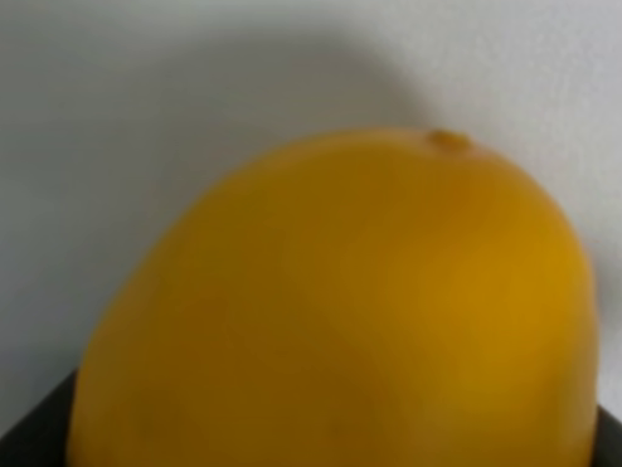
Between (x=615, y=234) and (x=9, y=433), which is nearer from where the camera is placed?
(x=9, y=433)

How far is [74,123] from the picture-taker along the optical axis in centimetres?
11.8

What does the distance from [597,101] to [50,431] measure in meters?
0.09

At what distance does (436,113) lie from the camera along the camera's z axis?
0.391 feet

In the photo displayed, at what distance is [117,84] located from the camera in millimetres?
116

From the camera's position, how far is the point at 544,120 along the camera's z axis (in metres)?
0.12

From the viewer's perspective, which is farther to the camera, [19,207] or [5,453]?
[19,207]

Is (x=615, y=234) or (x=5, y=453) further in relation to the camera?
(x=615, y=234)

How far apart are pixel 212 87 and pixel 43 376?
5.6 cm

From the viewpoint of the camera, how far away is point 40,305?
12.4cm

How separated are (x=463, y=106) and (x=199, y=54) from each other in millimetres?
42

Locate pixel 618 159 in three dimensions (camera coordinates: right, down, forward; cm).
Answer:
(4.8, -1.2, 12.1)

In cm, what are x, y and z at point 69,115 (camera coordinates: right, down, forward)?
(-3.8, -1.8, 11.7)

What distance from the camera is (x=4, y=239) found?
12.2 centimetres

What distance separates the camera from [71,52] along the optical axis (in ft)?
0.38

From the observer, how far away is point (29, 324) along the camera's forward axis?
0.12m

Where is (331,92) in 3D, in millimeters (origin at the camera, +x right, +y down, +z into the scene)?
(3, -22, 118)

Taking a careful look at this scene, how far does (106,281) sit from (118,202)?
0.01 meters

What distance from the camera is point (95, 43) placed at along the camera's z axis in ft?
0.38

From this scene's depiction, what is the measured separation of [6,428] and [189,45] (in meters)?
0.06
